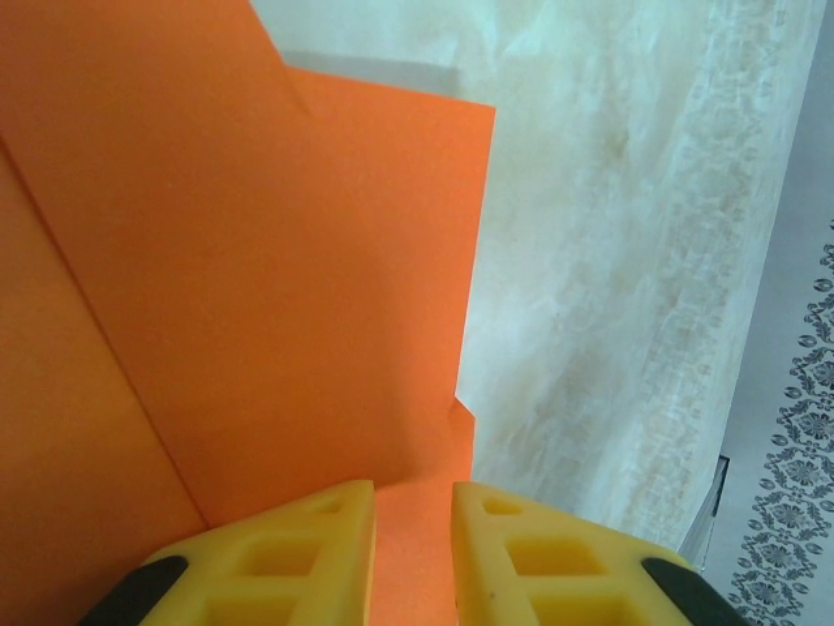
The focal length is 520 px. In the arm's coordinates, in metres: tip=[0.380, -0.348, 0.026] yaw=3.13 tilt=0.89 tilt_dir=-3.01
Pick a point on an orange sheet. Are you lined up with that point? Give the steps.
Orange sheet: pixel (94, 496)
Going straight down, the gripper lands at: (380, 486)
Gap right in the picture ≈ -0.045 m
Gap up in the picture ≈ 0.024 m
Picture right, in the arm's axes = (cos(yaw), sin(yaw)) = (cos(3.13), sin(3.13)) = (-1.000, 0.012)
Picture up, in the arm's axes = (-sin(yaw), cos(yaw)) = (-0.012, -1.000)
Move = gap right × picture right + gap up × picture up = -0.045 × (-1.000, 0.012) + 0.024 × (-0.012, -1.000) = (0.045, -0.025) m
Target = tip + move = (0.380, -0.348) + (0.045, -0.025) = (0.425, -0.373) m
Length of the move = √(0.045² + (-0.025)²) = 0.051 m
Lined up (within 0.02 m)? 0.051 ≥ 0.02, so no
